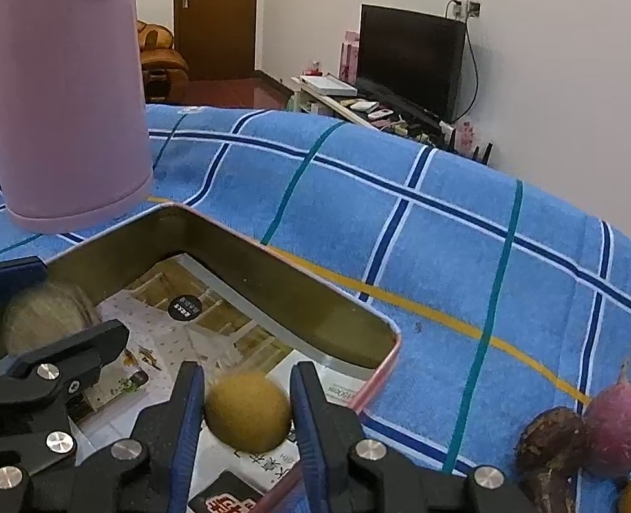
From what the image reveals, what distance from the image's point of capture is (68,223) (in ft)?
0.838

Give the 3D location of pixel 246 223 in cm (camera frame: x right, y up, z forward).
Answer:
(-4.9, 2.4, 28.4)

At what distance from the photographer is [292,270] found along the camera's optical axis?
0.182 meters

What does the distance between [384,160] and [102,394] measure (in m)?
0.241

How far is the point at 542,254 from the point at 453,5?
66.22 inches

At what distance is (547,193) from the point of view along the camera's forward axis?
0.869 ft

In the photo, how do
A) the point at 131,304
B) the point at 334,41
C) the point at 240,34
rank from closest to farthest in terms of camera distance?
1. the point at 131,304
2. the point at 334,41
3. the point at 240,34

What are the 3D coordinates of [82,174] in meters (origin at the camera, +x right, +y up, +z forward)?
(-0.164, 0.061, 0.245)

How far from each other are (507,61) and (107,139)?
155.3 cm

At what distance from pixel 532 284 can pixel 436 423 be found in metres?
0.117

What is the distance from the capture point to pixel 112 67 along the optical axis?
228 mm

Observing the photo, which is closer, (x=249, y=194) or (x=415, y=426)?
(x=415, y=426)

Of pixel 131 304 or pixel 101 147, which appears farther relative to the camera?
pixel 101 147

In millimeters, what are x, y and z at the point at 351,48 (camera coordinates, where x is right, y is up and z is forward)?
(256, 1213, 2116)

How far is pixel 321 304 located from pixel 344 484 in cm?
11.2

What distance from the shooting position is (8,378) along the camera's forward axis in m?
0.083

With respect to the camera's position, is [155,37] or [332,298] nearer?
[332,298]

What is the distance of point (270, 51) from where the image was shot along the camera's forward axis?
364.8 centimetres

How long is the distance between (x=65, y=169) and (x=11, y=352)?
0.157 meters

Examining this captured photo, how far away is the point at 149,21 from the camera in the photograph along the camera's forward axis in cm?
330.0

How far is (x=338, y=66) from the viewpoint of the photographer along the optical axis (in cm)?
252.4

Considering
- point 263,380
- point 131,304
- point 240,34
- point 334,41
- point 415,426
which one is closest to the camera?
point 263,380

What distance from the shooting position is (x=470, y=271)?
236 mm
